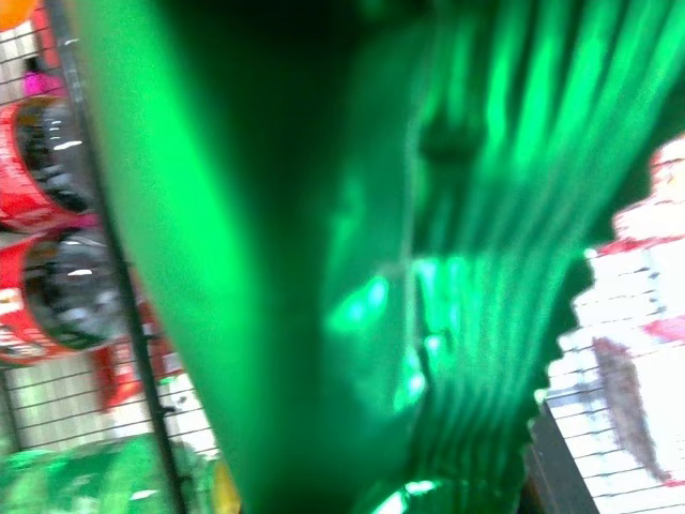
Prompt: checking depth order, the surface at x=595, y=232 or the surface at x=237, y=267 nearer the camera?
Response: The surface at x=237, y=267.

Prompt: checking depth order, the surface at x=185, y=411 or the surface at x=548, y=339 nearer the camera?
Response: The surface at x=548, y=339.

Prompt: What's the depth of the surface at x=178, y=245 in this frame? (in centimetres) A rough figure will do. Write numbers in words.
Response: Seven centimetres.

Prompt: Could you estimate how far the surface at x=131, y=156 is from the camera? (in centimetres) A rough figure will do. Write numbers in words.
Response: Seven centimetres.

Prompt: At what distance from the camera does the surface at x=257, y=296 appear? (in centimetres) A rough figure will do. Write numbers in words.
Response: Seven centimetres.

